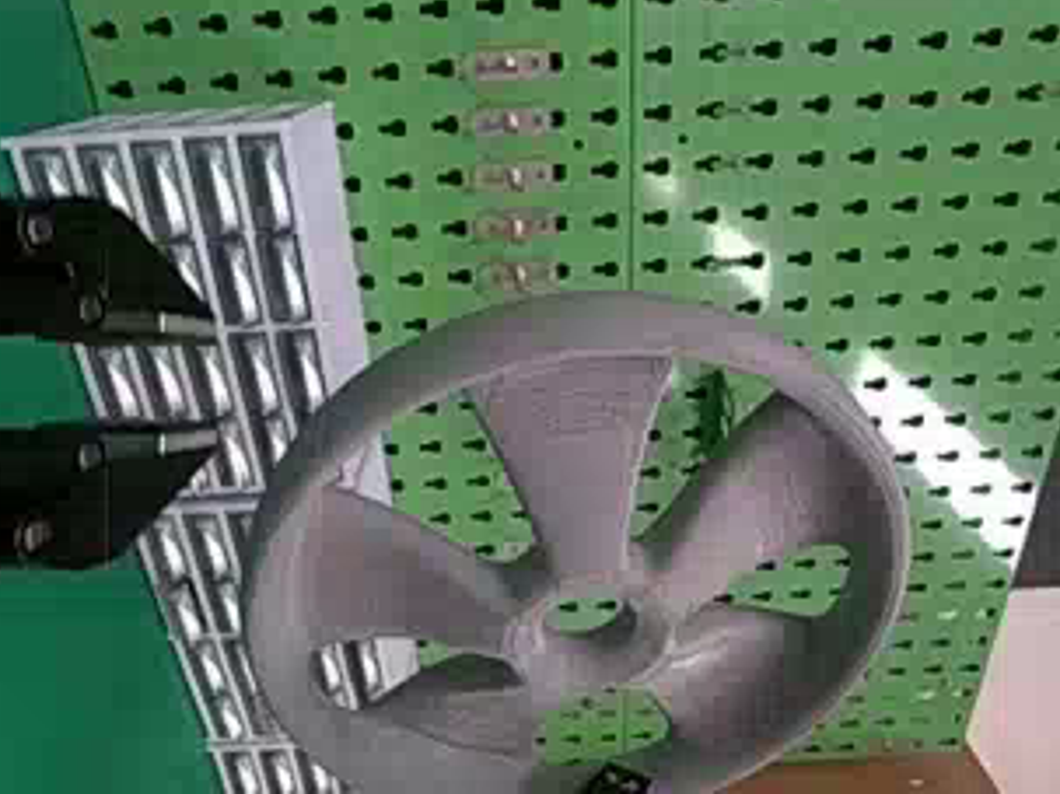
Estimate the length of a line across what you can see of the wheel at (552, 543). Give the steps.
Real size ~ 27.5 cm
Opposite edges: (253, 543), (907, 543)
Apparent size = 907 - 253 = 654 px
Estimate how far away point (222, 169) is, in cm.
57.1
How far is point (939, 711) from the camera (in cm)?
105.1
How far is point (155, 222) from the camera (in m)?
0.589
